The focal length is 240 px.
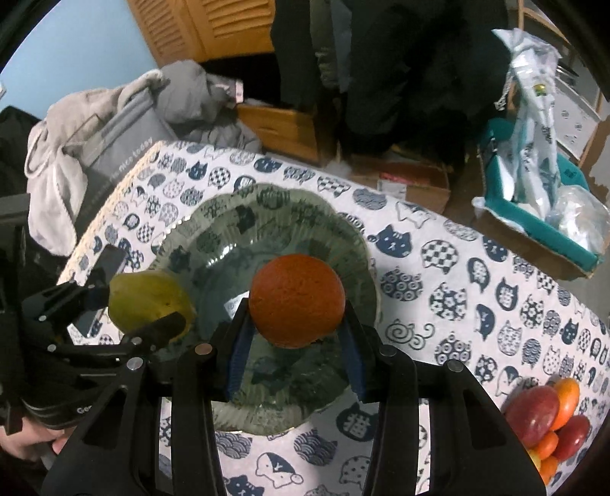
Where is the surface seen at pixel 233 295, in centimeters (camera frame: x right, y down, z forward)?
(-6.9, 5.3, 25.2)

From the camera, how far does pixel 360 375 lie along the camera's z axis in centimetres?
6.9

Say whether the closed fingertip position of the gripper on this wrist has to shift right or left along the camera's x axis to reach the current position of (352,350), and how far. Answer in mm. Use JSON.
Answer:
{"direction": "right", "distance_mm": 21}

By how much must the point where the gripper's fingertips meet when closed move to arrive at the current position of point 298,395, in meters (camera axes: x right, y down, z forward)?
(0.002, 0.101, 0.058)

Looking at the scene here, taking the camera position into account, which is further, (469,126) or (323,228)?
(469,126)

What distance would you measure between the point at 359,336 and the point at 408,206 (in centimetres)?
20.0

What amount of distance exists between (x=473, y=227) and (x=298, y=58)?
1.565 ft

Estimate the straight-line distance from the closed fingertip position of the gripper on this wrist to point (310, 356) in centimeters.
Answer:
10.1

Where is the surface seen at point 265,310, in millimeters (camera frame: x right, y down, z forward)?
(-12, 27, 96)

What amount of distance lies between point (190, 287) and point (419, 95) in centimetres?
53.3

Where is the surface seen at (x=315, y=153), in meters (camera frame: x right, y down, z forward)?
(0.067, -0.305, 0.722)

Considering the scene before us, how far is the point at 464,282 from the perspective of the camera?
0.595ft

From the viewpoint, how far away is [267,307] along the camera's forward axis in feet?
0.314

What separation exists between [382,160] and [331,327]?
2.072 ft

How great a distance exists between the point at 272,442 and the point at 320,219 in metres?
0.235

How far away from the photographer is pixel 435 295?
186mm

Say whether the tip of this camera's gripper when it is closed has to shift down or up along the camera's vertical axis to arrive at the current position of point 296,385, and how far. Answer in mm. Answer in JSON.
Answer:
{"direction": "down", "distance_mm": 93}

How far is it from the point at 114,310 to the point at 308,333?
0.145 metres

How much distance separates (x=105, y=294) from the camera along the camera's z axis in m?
0.149

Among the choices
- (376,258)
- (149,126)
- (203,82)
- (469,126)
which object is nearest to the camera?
(376,258)

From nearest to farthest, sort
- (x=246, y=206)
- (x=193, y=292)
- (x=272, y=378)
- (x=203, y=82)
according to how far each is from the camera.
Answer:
(x=272, y=378), (x=193, y=292), (x=246, y=206), (x=203, y=82)

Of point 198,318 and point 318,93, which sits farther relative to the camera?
point 318,93

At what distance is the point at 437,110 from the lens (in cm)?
35.2

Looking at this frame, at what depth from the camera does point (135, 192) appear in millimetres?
361

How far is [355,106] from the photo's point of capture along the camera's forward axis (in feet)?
1.201

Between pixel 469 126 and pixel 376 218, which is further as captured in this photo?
pixel 469 126

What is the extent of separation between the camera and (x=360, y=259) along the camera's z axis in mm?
191
